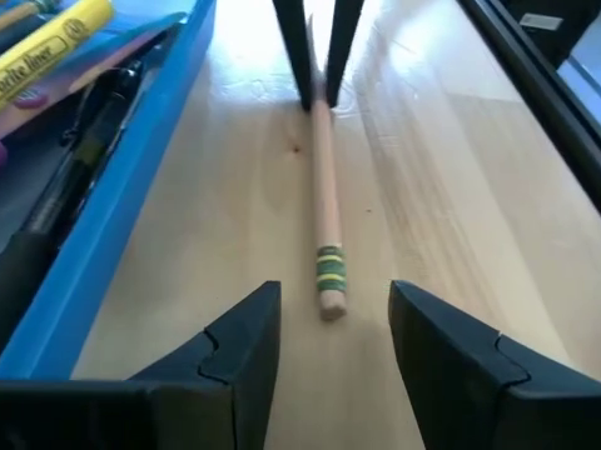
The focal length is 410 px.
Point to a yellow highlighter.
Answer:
(0, 80)

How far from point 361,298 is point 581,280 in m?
0.09

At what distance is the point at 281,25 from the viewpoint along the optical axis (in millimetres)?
163

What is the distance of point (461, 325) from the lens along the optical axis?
0.255 ft

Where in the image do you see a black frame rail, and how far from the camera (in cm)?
(582,114), 20.4 cm

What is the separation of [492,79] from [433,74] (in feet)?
0.12

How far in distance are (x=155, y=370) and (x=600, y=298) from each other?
154 millimetres

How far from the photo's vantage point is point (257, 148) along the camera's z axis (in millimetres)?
165

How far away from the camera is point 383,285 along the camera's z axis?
13.4cm

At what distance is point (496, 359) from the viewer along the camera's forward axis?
65mm

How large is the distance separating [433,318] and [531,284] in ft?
0.28

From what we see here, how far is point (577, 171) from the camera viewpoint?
0.614 ft

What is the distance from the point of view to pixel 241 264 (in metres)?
0.13

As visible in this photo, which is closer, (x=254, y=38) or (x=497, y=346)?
(x=497, y=346)

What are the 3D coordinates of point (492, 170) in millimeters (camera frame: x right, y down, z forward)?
(84, -24, 181)

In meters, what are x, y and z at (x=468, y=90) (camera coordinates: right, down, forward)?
(0.090, -0.072, 0.219)

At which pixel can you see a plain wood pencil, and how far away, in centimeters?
(326,188), 14.5 centimeters

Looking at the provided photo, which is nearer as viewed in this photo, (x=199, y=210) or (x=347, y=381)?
(x=347, y=381)

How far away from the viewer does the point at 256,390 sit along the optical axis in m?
0.07

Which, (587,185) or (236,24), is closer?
(587,185)
